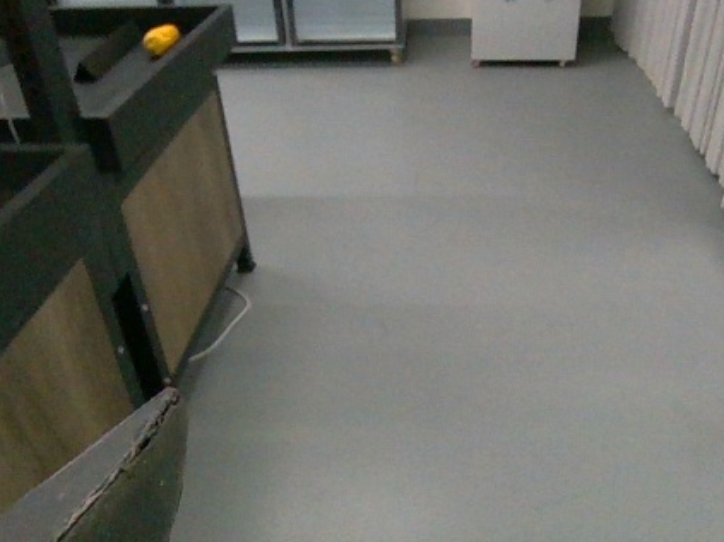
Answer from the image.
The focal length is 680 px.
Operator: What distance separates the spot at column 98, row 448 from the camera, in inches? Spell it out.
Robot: Three inches
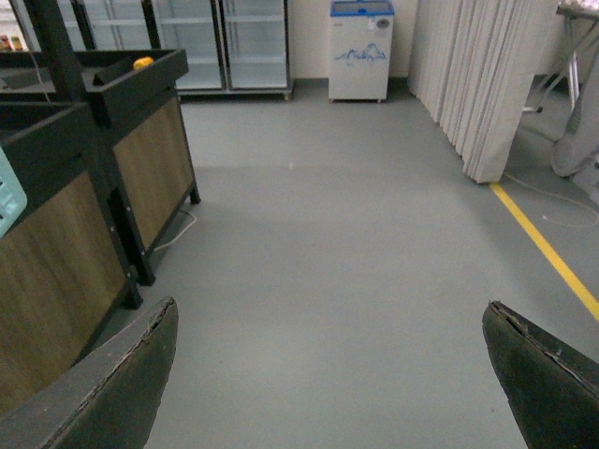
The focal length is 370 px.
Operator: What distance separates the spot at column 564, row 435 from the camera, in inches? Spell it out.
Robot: Three inches
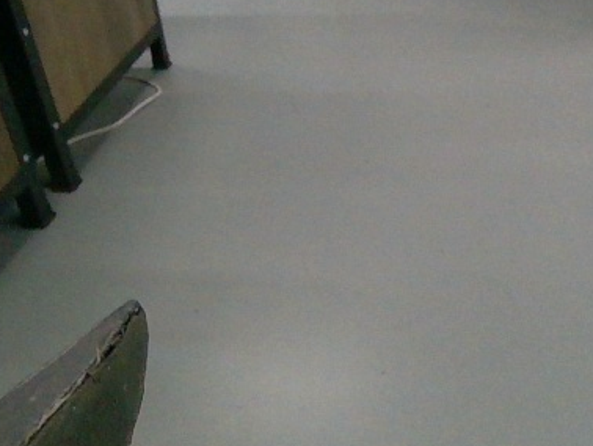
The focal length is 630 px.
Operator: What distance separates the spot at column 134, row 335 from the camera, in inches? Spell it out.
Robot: Four inches
